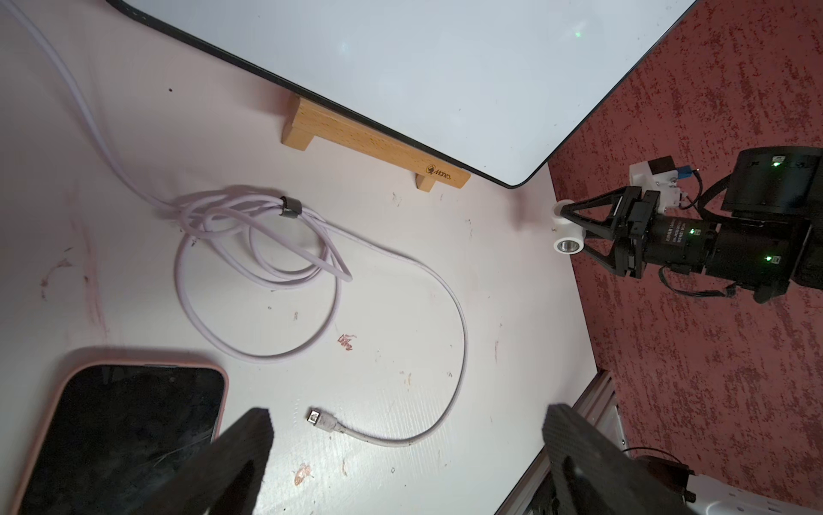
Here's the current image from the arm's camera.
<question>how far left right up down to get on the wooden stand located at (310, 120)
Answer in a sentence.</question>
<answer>You point straight at the wooden stand after moving 0.072 meters to the left and 0.075 meters up.</answer>
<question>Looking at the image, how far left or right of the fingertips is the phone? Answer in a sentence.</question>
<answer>Laterally, the phone lies away from the gripper tips by 0.148 meters to the left.</answer>
